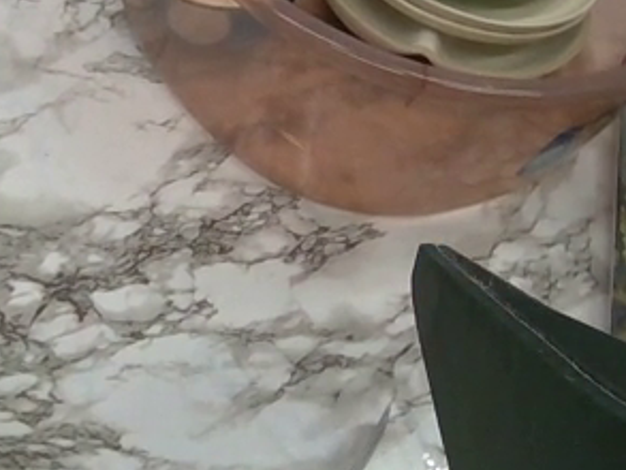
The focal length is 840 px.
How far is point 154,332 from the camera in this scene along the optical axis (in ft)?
1.49

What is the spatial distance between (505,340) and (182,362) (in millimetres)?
357

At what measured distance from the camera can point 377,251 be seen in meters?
0.52

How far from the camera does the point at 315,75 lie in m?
0.41

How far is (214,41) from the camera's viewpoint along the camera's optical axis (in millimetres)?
447

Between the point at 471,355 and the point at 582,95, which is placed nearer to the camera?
the point at 471,355

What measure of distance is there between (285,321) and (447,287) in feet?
1.14

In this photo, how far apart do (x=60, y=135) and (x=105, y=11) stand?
0.377 feet

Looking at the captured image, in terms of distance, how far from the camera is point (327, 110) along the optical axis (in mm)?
430

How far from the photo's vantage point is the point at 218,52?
45.1 cm

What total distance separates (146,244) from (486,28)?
0.27 m

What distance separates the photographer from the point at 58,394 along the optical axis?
16.58 inches

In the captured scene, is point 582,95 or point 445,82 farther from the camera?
point 582,95

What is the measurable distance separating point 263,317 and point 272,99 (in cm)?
12.3

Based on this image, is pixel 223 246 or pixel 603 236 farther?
pixel 603 236

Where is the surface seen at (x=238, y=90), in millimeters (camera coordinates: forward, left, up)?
(463, 42, 81)

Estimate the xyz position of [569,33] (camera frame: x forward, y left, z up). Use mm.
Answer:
(614, -182, 146)

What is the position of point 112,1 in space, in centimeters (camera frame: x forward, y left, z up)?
(57.1, 14.2, 16.6)

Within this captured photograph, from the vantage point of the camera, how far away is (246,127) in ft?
1.60

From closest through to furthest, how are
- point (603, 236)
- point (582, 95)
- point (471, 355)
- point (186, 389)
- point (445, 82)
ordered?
1. point (471, 355)
2. point (445, 82)
3. point (582, 95)
4. point (186, 389)
5. point (603, 236)

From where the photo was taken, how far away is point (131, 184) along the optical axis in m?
0.50

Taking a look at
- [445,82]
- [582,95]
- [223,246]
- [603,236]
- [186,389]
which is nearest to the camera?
[445,82]

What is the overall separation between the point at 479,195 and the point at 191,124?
0.19m
